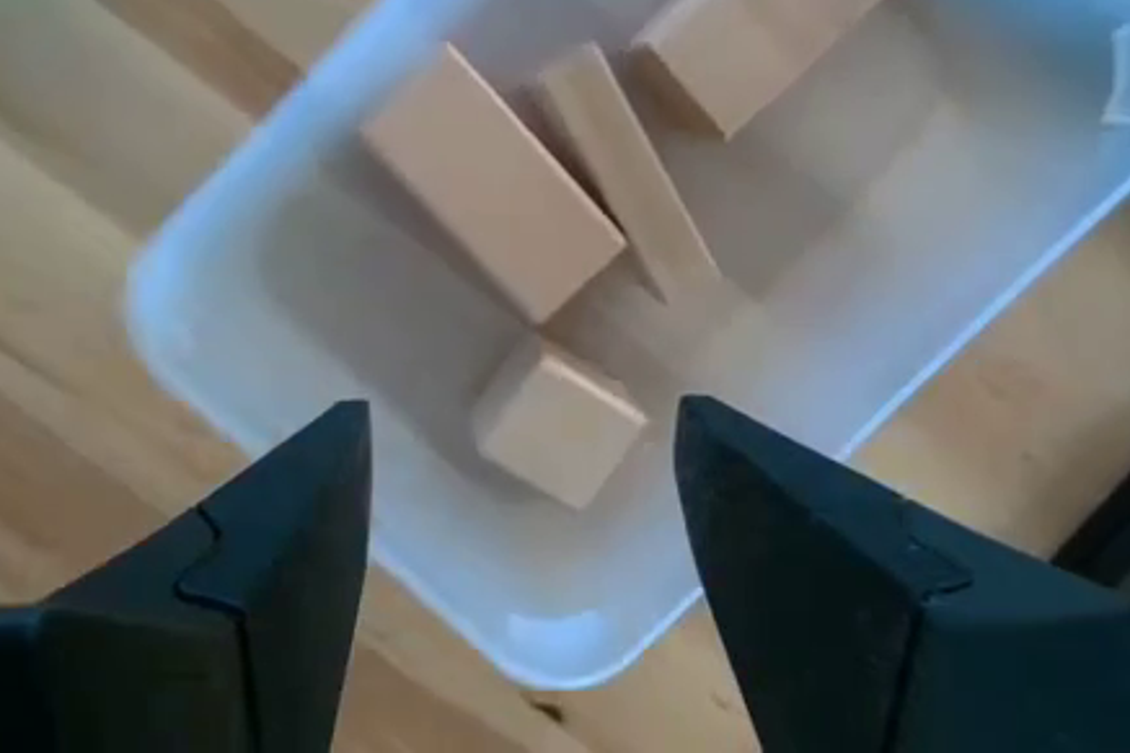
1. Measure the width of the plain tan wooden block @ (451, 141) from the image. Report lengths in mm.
28 millimetres
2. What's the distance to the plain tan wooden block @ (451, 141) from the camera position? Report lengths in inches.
7 inches
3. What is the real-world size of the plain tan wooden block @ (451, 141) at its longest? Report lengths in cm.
6 centimetres
